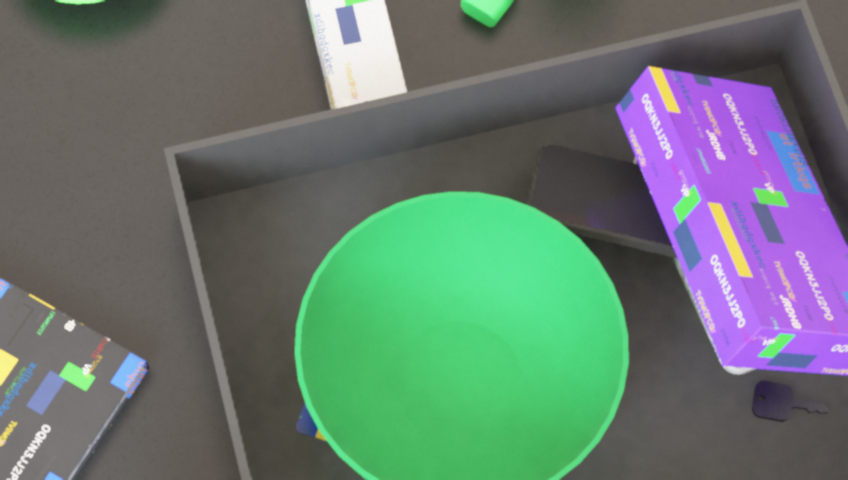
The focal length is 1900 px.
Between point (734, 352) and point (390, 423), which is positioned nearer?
point (734, 352)

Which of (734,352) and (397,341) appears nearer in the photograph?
(734,352)

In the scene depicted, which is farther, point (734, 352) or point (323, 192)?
point (323, 192)

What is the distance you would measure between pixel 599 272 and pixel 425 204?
109 mm

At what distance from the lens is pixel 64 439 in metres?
1.114

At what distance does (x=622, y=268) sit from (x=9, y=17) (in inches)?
16.89

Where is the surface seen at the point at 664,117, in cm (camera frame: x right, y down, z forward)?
(14.0, -7.1, 110.7)

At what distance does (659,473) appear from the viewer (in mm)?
1122

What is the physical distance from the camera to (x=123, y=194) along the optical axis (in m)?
1.189

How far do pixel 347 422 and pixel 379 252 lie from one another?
4.06 inches

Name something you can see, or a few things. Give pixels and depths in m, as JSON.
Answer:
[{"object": "box", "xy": [743, 220], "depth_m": 1.072}]

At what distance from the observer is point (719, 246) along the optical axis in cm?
105.4

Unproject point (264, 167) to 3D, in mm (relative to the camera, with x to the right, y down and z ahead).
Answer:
(-98, -45, 1167)

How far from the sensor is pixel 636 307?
3.811ft

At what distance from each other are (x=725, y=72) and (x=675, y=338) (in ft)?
0.602

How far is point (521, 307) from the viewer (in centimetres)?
114.7

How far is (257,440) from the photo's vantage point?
1127 mm

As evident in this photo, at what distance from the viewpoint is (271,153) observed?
115.2cm
